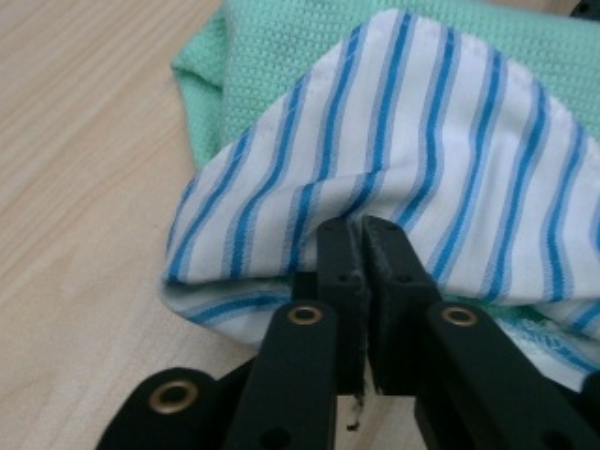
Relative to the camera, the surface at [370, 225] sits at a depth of 94 mm.
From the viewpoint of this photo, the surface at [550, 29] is 115 mm away.
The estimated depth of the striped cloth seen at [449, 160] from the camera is 95 mm.
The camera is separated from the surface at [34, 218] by 143 mm.
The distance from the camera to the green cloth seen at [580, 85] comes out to 114 mm.
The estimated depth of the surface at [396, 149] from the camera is 97 mm.
